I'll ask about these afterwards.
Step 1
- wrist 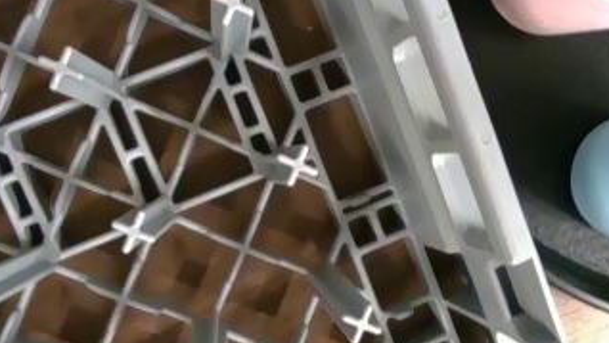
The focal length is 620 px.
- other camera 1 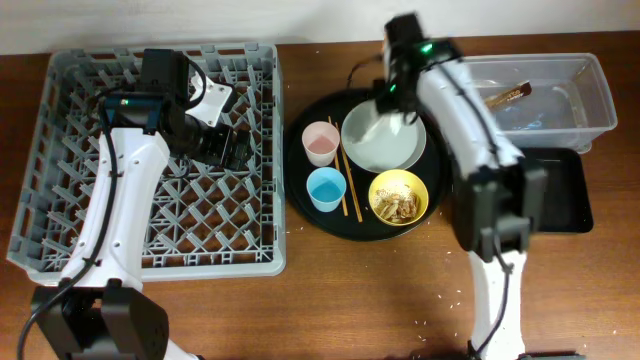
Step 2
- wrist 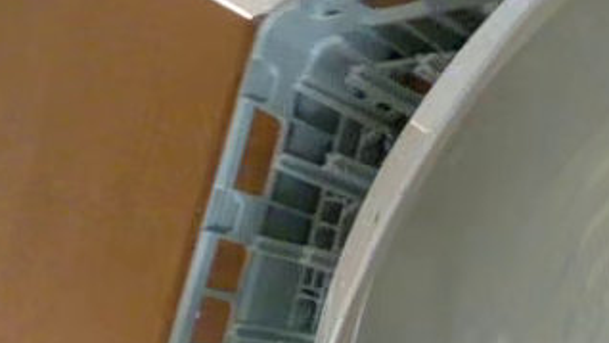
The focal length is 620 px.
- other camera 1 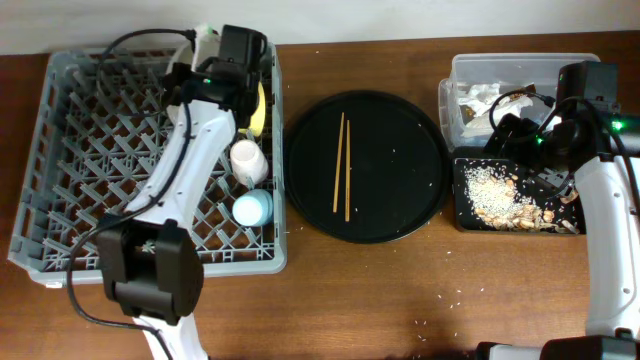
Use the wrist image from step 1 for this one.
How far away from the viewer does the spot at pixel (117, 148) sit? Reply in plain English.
The camera is 260 millimeters from the spot at pixel (117, 148).
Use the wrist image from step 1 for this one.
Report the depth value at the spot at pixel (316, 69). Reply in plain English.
About 272 millimeters.
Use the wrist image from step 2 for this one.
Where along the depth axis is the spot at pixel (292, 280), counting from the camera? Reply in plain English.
Close to 447 millimeters.
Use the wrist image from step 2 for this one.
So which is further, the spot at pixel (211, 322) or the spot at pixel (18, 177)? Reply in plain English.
The spot at pixel (18, 177) is the farther one.
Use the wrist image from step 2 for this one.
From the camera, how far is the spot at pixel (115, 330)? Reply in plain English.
The camera is 610 millimeters from the spot at pixel (115, 330).
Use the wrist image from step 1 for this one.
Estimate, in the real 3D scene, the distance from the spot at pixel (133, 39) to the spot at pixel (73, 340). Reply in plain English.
Looks like 132 millimeters.
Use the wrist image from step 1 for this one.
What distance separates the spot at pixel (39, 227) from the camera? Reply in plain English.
About 260 millimeters from the camera.
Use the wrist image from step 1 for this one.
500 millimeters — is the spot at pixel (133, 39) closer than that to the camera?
Yes.
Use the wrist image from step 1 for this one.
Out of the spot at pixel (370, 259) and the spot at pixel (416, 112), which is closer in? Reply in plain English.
The spot at pixel (416, 112).
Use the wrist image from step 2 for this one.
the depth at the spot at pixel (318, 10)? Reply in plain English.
Roughly 420 millimeters.
